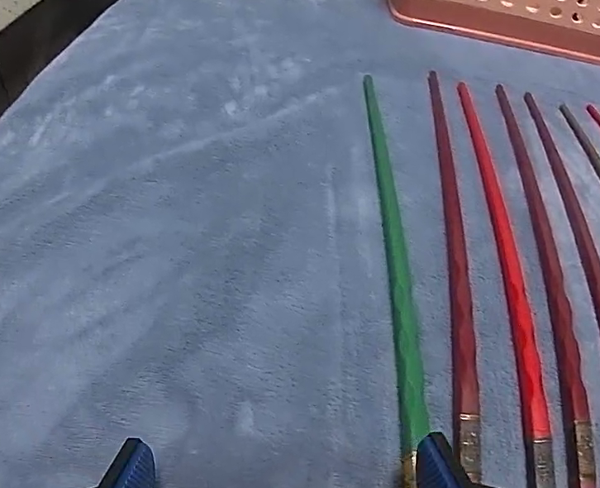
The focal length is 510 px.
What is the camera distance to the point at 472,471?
5.08 inches

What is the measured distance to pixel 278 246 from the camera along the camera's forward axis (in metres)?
0.186

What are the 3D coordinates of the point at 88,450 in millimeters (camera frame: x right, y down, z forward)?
(-63, 60, 133)

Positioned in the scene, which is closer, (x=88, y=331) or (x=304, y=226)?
(x=88, y=331)

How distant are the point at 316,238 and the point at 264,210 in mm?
25

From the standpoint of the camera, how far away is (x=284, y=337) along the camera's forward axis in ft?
0.527

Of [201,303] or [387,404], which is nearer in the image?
[387,404]

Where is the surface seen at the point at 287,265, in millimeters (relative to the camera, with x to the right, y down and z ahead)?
(-5, 8, 180)

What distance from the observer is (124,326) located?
0.162 meters

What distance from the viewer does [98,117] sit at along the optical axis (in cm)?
24.6

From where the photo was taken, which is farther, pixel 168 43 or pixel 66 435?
pixel 168 43

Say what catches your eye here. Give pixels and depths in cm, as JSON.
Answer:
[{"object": "blue mat", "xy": [157, 267], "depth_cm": 17.9}]

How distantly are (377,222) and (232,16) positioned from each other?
21.5 cm

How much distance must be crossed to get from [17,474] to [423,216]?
173mm

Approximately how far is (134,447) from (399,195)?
0.144 meters

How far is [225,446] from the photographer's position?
13.6cm

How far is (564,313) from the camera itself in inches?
6.53

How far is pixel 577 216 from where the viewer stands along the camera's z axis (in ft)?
0.661
